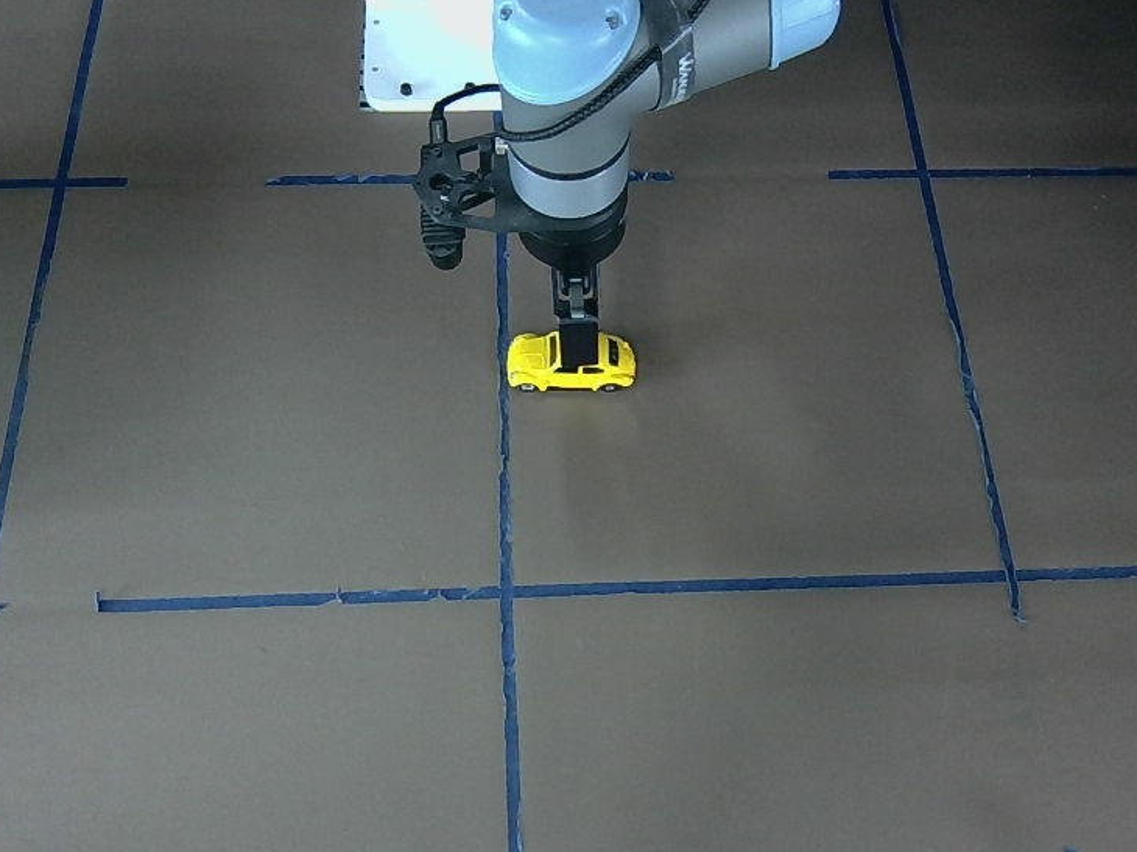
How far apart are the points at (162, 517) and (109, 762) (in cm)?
18.7
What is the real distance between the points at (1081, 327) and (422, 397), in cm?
58.6
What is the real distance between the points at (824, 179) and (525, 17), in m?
0.543
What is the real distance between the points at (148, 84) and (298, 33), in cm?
15.2
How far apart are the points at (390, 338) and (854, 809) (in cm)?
52.7
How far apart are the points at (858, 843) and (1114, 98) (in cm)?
77.4
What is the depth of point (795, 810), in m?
0.775
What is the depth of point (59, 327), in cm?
91.3
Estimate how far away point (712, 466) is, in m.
0.884
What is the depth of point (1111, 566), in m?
0.866
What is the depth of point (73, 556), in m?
0.834
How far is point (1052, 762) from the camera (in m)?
0.799
